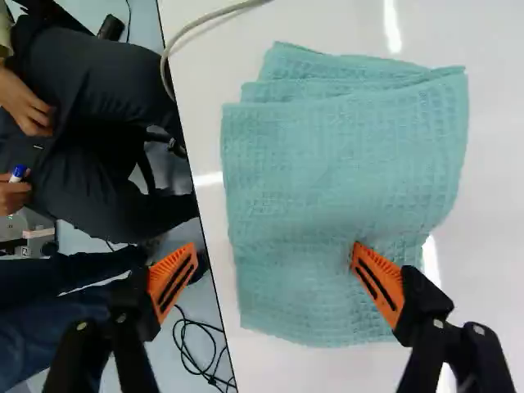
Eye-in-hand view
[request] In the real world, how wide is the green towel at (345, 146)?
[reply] 17.5 cm.
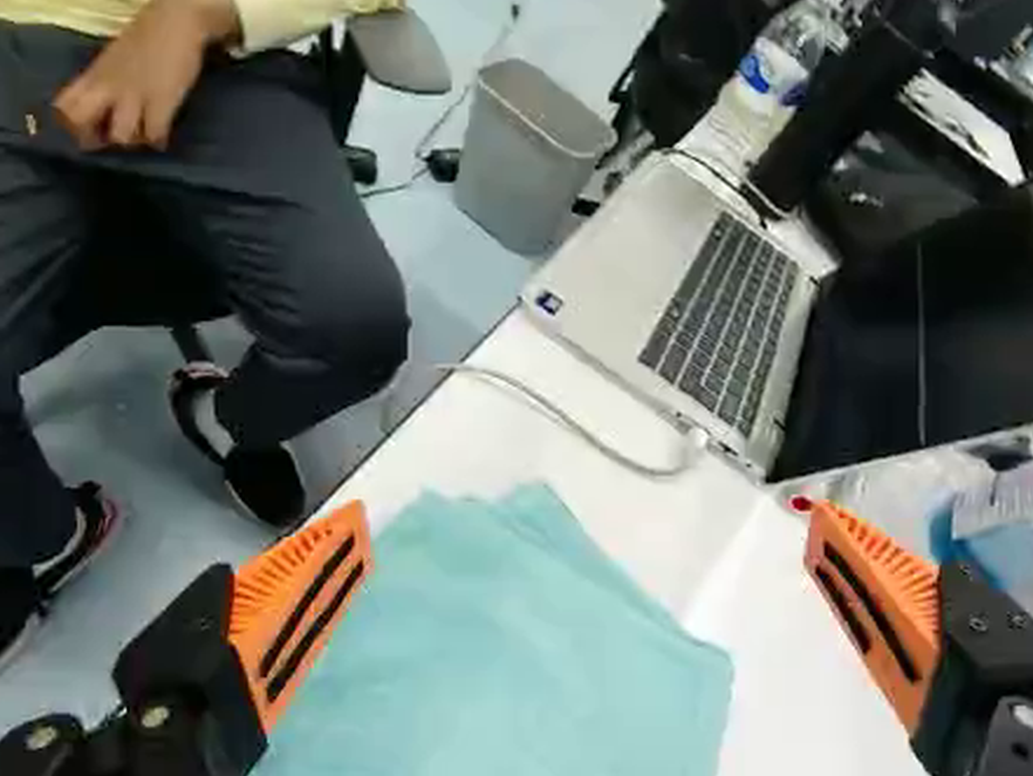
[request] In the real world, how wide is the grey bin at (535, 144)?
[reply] 31.8 cm.
